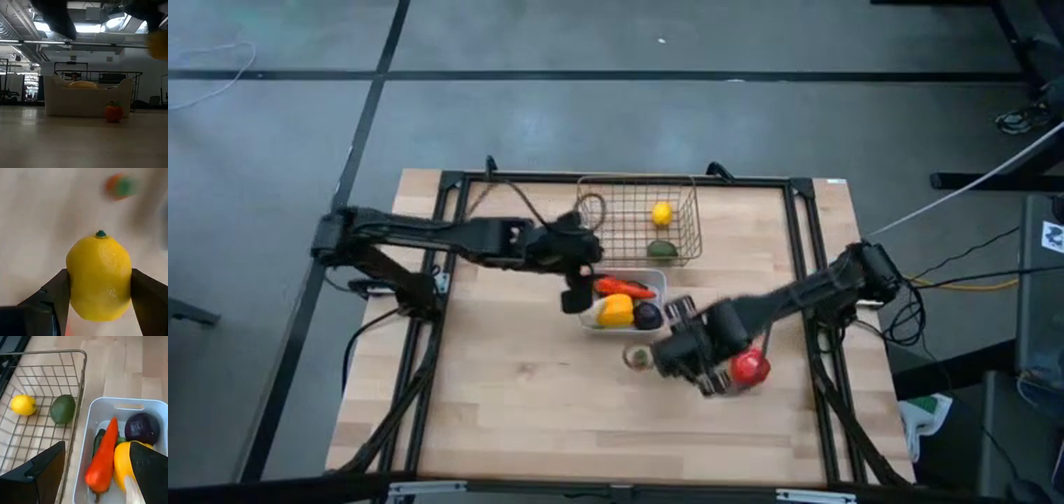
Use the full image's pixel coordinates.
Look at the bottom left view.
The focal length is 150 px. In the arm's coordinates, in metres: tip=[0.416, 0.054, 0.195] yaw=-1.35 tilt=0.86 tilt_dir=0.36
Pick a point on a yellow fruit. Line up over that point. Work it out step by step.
Yellow fruit: at (124, 464)
Where the gripper would land: (107, 476)
Offset right in the picture ~ 0.026 m
Offset up in the picture ~ 0.017 m
Picture right, in the arm's axes = (cos(yaw), sin(yaw)) = (cos(-1.35), sin(-1.35)) = (0.219, -0.976)
Picture up, in the arm's axes = (-sin(yaw), cos(yaw)) = (0.976, 0.219)
Move = offset right * picture right + offset up * picture up = 0.026 * (0.219, -0.976) + 0.017 * (0.976, 0.219) = (0.022, -0.022) m
New position = tip + move = (0.416, 0.054) + (0.022, -0.022) = (0.438, 0.032) m
Distance to move = sqrt(0.022**2 + (-0.022)**2) = 0.031 m
Lined up already (within 0.02 m)? 0.031 >= 0.02, so no
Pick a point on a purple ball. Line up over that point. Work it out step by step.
Purple ball: at (142, 427)
Where the gripper would land: (107, 476)
Offset right in the picture ~ 0.066 m
Offset up in the picture ~ 0.081 m
Picture right, in the arm's axes = (cos(yaw), sin(yaw)) = (cos(-1.35), sin(-1.35)) = (0.219, -0.976)
Picture up, in the arm's axes = (-sin(yaw), cos(yaw)) = (0.976, 0.219)
Move = offset right * picture right + offset up * picture up = 0.066 * (0.219, -0.976) + 0.081 * (0.976, 0.219) = (0.094, -0.047) m
New position = tip + move = (0.416, 0.054) + (0.094, -0.047) = (0.510, 0.007) m
Distance to move = sqrt(0.094**2 + (-0.047)**2) = 0.105 m
Lined up already (within 0.02 m)? 0.105 >= 0.02, so no
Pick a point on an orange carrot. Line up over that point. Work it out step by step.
Orange carrot: at (105, 454)
Where the gripper would land: (107, 476)
Offset right in the picture ~ -0.001 m
Offset up in the picture ~ 0.035 m
Picture right, in the arm's axes = (cos(yaw), sin(yaw)) = (cos(-1.35), sin(-1.35)) = (0.219, -0.976)
Picture up, in the arm's axes = (-sin(yaw), cos(yaw)) = (0.976, 0.219)
Move = offset right * picture right + offset up * picture up = -0.001 * (0.219, -0.976) + 0.035 * (0.976, 0.219) = (0.034, 0.009) m
New position = tip + move = (0.416, 0.054) + (0.034, 0.009) = (0.450, 0.063) m
Distance to move = sqrt(0.034**2 + 0.009**2) = 0.035 m
Lined up already (within 0.02 m)? 0.035 >= 0.02, so no
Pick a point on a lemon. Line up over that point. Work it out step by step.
Lemon: at (23, 405)
Where the gripper would land: (107, 476)
Offset right in the picture ~ -0.181 m
Offset up in the picture ~ 0.164 m
Picture right, in the arm's axes = (cos(yaw), sin(yaw)) = (cos(-1.35), sin(-1.35)) = (0.219, -0.976)
Picture up, in the arm's axes = (-sin(yaw), cos(yaw)) = (0.976, 0.219)
Move = offset right * picture right + offset up * picture up = -0.181 * (0.219, -0.976) + 0.164 * (0.976, 0.219) = (0.120, 0.213) m
New position = tip + move = (0.416, 0.054) + (0.120, 0.213) = (0.536, 0.267) m
Distance to move = sqrt(0.120**2 + 0.213**2) = 0.244 m
Lined up already (within 0.02 m)? 0.244 >= 0.02, so no
